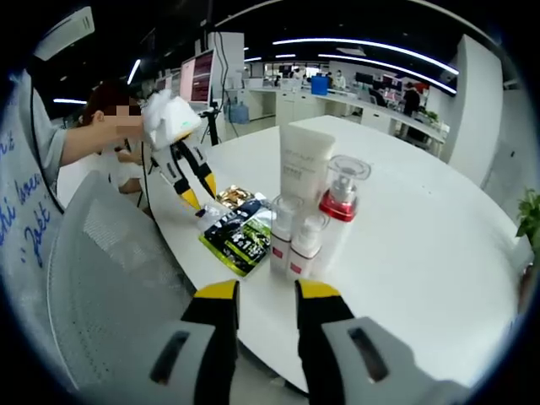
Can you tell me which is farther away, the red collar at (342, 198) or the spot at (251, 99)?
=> The spot at (251, 99)
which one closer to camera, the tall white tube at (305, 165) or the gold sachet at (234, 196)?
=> The tall white tube
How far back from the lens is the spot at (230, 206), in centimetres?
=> 34.7 centimetres
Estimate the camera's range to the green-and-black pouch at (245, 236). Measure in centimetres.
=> 28.4 centimetres
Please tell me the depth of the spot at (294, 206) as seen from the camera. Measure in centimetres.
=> 17.0 centimetres
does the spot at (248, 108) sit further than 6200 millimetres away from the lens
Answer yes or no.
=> No
